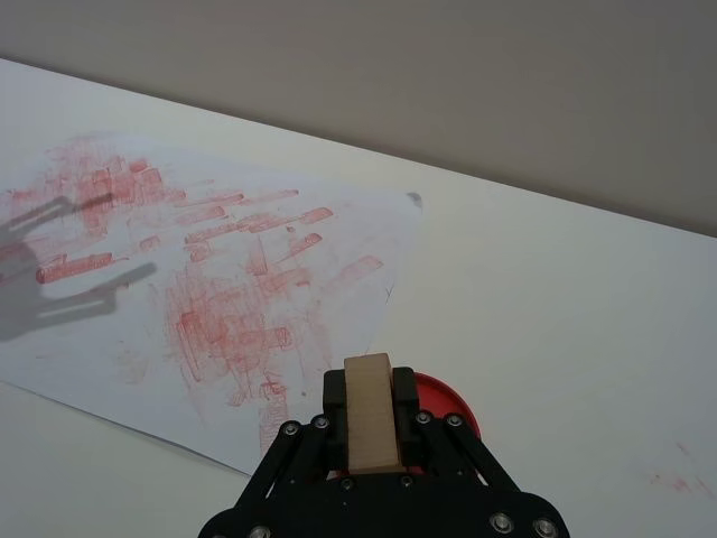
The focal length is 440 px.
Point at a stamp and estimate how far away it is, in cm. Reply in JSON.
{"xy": [370, 417], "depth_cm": 15.4}
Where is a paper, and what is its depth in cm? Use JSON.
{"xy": [223, 257], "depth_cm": 27.3}
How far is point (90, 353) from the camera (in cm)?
23.0
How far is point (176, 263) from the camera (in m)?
0.270
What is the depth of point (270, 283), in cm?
26.0
